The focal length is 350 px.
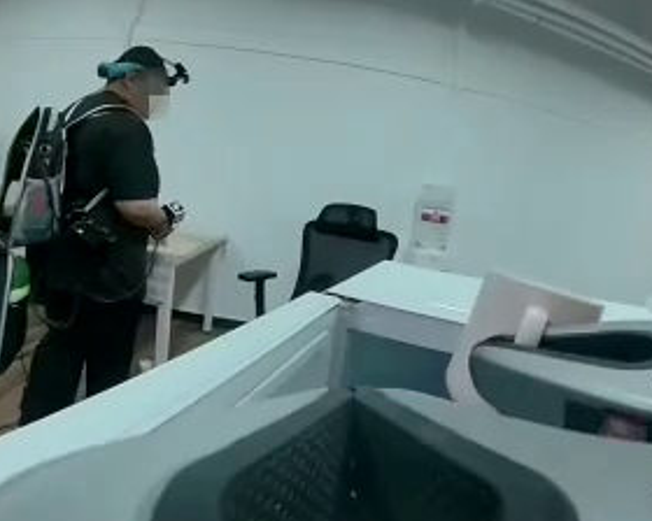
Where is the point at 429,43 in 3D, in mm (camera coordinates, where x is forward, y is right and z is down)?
(2355, 802, -1695)

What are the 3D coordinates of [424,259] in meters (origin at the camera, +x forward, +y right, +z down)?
(2.528, 0.727, -0.002)

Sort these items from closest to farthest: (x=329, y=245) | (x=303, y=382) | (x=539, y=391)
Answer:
(x=539, y=391) < (x=303, y=382) < (x=329, y=245)

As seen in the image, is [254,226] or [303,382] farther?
[254,226]

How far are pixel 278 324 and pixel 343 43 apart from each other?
269.4cm

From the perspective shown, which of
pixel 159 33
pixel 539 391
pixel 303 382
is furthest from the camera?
pixel 159 33

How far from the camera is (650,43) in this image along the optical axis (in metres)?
1.792

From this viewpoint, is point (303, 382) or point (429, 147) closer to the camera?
point (303, 382)

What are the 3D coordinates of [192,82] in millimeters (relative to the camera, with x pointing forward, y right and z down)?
(2381, -1035, -1328)

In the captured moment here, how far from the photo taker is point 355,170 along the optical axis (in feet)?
8.273

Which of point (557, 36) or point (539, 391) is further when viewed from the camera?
point (557, 36)

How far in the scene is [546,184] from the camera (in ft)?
8.382

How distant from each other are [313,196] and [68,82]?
2.266 m

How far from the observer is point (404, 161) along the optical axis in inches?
98.94

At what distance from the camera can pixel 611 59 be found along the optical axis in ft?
7.800

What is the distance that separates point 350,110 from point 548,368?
259.7 cm

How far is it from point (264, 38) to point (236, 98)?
1.713 feet

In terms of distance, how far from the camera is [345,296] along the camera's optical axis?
365 millimetres

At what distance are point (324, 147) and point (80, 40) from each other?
2283 millimetres

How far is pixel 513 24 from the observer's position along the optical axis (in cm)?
232.3

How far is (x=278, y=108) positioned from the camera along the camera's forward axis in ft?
7.981

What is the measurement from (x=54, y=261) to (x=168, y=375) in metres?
1.091

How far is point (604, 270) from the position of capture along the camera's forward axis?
269.7 centimetres
